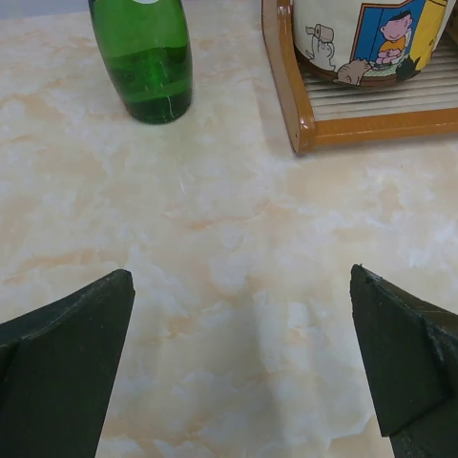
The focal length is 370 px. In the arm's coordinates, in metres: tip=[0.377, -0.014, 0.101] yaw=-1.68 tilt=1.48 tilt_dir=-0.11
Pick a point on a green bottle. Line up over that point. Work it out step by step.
Green bottle: at (141, 33)
Spot straight below the gripper: (246, 345)
Gap right in the picture ≈ -0.066 m
Gap up in the picture ≈ 0.180 m
Picture right, in the arm's axes = (cos(yaw), sin(yaw)) = (cos(-1.68), sin(-1.68)) = (-0.109, -0.994)
Picture up, in the arm's axes = (-sin(yaw), cos(yaw)) = (0.994, -0.109)
Move = gap right · picture right + gap up · picture up = -0.066 · (-0.109, -0.994) + 0.180 · (0.994, -0.109) = (0.186, 0.046) m
New position = tip + move = (0.377, -0.014) + (0.186, 0.046) = (0.563, 0.032) m
Length of the move = √(0.186² + 0.046²) = 0.192 m
Lined up to begin with (within 0.02 m)? 0.192 ≥ 0.02, so no
